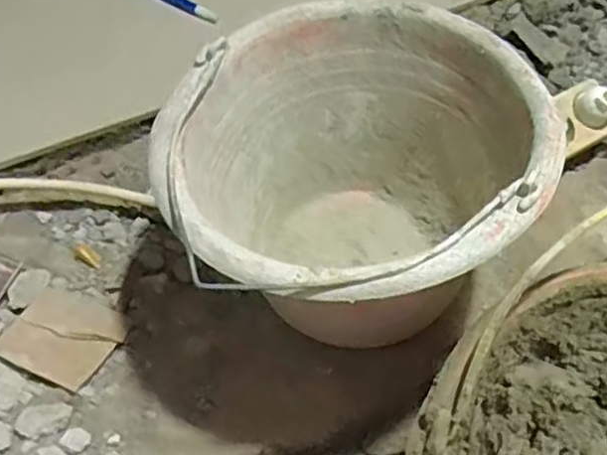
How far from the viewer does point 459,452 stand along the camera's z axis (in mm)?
372

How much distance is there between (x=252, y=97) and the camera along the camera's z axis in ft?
1.68

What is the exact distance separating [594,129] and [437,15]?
0.22 meters

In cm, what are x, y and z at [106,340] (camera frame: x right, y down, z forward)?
(-14.3, 8.3, 52.3)

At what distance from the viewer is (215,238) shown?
0.39 metres

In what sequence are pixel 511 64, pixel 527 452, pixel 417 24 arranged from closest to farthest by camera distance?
pixel 527 452 < pixel 511 64 < pixel 417 24

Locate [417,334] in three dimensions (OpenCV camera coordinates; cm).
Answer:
(8.7, 8.1, 52.4)

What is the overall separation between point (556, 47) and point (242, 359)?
1.569 feet

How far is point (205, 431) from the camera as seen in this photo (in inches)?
19.14

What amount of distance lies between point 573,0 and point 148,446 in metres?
0.62

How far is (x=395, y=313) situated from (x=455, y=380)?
0.471 feet

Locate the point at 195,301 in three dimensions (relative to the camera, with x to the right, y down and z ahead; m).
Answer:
(-0.084, 0.058, 0.553)

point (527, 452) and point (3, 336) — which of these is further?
point (3, 336)

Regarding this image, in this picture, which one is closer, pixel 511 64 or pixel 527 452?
pixel 527 452

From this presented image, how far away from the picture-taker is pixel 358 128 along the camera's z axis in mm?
570

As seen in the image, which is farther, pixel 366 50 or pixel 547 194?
pixel 366 50

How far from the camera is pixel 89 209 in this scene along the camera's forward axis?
1.995ft

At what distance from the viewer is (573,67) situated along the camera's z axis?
72.7 centimetres

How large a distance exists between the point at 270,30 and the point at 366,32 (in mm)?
73

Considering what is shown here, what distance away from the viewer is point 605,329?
41.6cm

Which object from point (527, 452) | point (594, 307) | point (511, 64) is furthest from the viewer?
point (511, 64)

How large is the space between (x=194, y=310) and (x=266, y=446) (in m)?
0.12

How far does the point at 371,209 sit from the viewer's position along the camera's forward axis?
1.978ft
